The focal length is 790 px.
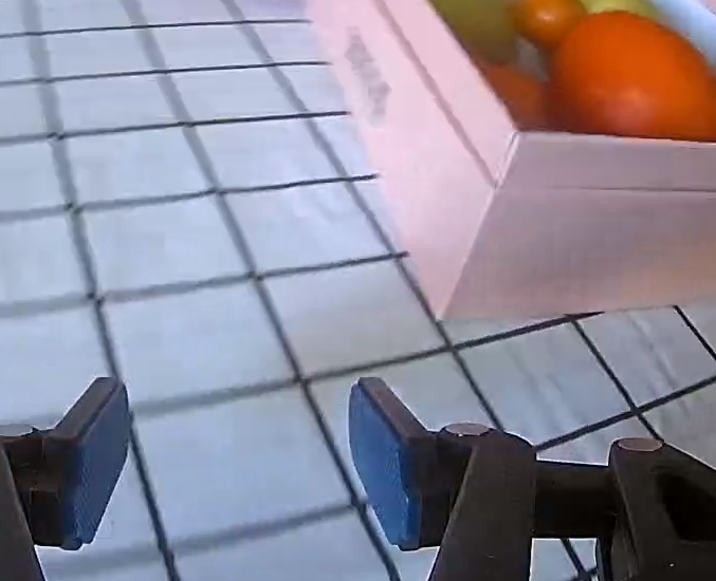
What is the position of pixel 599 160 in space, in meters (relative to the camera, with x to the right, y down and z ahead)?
(0.067, -0.034, 0.209)

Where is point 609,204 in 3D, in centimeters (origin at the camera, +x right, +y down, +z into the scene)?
(7.4, -2.4, 22.4)

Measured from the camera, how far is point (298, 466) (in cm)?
20.0

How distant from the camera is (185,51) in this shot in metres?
0.33

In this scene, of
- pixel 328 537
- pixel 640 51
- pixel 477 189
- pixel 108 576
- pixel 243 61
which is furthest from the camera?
pixel 243 61

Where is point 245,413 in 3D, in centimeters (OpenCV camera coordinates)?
(-2.9, 3.3, 20.8)

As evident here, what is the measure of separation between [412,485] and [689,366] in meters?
0.19

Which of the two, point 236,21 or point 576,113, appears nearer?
point 576,113

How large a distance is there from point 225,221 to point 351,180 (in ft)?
0.17

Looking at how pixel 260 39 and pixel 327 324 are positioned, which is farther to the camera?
pixel 260 39

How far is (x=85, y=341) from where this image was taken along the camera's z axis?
21.0 centimetres

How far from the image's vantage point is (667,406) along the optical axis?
0.24m

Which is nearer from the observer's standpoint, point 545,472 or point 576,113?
point 545,472

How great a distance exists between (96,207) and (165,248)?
0.094 feet

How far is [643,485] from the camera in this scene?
0.292ft

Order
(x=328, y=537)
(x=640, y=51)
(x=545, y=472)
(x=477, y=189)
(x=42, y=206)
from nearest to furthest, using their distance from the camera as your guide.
(x=545, y=472), (x=328, y=537), (x=477, y=189), (x=42, y=206), (x=640, y=51)

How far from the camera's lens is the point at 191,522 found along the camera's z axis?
7.15 inches

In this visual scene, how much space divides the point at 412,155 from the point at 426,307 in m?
0.05

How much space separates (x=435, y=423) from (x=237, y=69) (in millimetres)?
183

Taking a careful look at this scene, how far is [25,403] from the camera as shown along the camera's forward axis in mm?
192

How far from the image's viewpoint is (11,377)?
0.639 feet

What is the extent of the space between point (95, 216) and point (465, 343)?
4.89 inches

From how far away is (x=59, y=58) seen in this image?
301 millimetres
